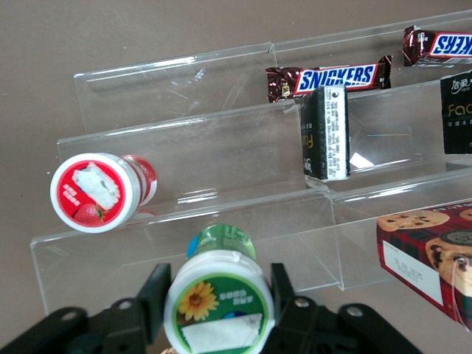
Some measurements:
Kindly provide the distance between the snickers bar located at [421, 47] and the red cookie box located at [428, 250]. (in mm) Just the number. 258
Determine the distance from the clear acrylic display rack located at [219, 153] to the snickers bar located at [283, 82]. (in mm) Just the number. 113
